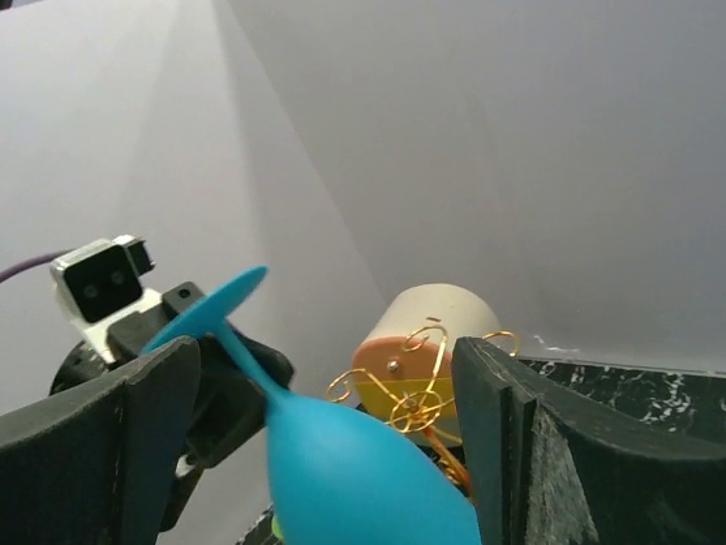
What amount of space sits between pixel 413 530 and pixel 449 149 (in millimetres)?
783

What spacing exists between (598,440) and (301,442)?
0.17 metres

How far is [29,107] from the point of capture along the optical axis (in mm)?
774

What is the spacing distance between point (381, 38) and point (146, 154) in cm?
44.8

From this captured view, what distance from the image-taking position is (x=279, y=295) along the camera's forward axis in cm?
105.5

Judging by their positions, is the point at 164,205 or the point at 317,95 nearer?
the point at 164,205

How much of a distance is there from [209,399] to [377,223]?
2.912 ft

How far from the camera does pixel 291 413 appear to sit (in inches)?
9.09

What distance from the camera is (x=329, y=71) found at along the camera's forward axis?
3.159 feet

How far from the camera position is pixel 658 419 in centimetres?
76.0

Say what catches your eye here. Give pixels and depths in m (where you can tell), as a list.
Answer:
- gold scrolls (419,415): 0.504 m
- glass bowl (365,489)

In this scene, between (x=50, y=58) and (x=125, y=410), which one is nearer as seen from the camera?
(x=125, y=410)

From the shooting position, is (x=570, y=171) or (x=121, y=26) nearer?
(x=570, y=171)

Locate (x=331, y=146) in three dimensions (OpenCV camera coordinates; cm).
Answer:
(-6.5, -26.1, 107.2)

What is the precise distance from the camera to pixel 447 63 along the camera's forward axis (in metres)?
0.82

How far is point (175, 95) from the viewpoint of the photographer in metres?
0.92

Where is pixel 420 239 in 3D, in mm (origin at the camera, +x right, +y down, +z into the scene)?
(118, -69, 1071)

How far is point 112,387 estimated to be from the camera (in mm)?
96
